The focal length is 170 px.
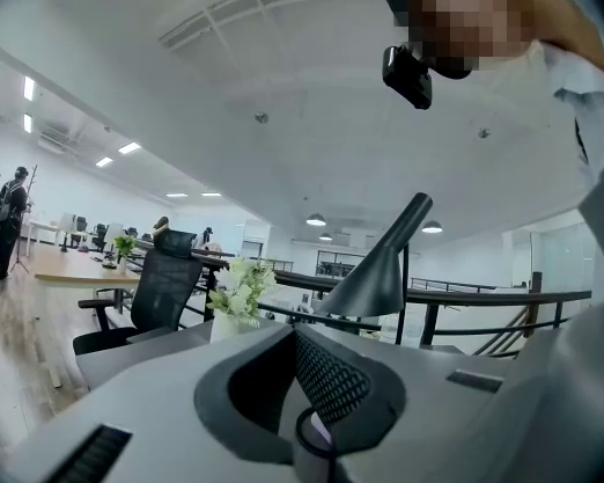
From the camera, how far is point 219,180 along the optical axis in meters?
2.92

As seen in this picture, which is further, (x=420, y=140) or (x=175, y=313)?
(x=420, y=140)

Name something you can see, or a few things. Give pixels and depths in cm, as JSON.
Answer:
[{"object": "lamp", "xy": [383, 272], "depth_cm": 27.5}]

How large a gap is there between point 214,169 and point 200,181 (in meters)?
0.35

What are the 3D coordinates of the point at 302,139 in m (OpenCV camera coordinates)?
(0.021, -1.968, 3.079)

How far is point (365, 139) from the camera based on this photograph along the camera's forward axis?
2.85 meters

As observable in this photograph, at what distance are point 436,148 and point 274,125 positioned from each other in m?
3.04

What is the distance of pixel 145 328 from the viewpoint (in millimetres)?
774

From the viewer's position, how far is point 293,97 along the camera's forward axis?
222.2 centimetres

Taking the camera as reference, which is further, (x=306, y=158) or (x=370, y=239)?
(x=370, y=239)

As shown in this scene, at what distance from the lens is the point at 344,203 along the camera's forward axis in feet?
17.24

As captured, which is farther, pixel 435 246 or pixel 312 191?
pixel 435 246

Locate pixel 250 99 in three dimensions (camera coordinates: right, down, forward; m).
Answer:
(-0.811, -2.286, 2.258)

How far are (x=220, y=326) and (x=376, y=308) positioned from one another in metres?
0.38

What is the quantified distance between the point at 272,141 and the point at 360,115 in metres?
1.75

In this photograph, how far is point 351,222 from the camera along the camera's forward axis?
671.7 cm

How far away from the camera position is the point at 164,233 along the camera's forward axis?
3.132 feet

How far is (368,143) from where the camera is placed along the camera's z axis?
2.92 meters
